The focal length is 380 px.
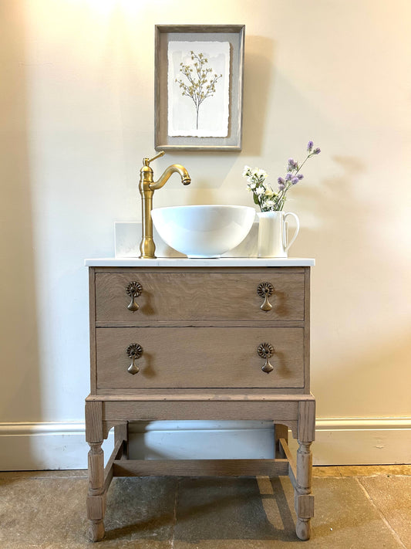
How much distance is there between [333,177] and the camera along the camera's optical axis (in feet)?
4.61

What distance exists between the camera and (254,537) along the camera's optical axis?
106 centimetres

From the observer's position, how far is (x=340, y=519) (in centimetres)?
114

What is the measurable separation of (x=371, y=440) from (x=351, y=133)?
114cm

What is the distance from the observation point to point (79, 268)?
4.62 ft

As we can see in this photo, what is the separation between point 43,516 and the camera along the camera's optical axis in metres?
1.16

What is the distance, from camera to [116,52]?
1.35 metres

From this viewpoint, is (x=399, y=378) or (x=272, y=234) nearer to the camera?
(x=272, y=234)

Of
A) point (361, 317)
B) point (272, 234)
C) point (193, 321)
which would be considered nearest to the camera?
point (193, 321)

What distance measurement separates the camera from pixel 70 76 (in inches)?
53.7

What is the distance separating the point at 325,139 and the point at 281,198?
1.03 ft

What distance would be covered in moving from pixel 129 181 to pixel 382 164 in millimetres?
931

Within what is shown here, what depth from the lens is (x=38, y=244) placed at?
140 cm

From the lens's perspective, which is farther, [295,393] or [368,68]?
[368,68]

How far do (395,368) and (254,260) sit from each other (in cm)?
85

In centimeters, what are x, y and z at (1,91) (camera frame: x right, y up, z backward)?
(-73, 65, -136)

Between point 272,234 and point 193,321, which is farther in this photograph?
point 272,234

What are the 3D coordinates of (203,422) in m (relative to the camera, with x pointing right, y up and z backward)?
(-0.01, -0.55, -1.43)

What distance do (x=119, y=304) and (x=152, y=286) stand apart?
99 mm

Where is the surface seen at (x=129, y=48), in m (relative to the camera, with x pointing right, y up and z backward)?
(-0.27, 0.80, -1.35)

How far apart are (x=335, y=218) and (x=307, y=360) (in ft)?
2.06

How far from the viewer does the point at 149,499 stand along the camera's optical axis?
124 cm

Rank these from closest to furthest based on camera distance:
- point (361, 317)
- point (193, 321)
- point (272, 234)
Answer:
1. point (193, 321)
2. point (272, 234)
3. point (361, 317)
